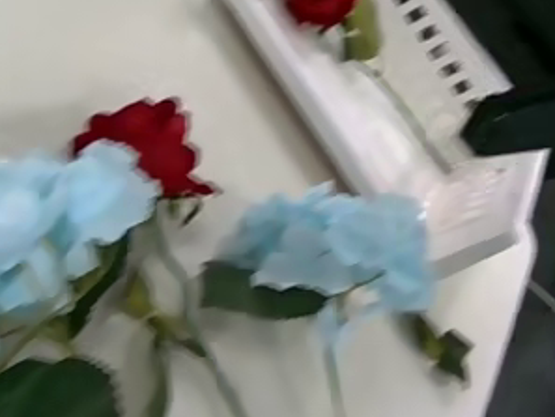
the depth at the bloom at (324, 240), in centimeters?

48.0 centimeters

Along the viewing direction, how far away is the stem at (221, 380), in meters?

0.483 meters

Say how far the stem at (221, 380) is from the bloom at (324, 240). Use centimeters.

11.5 centimeters

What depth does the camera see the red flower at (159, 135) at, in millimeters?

455 millimeters

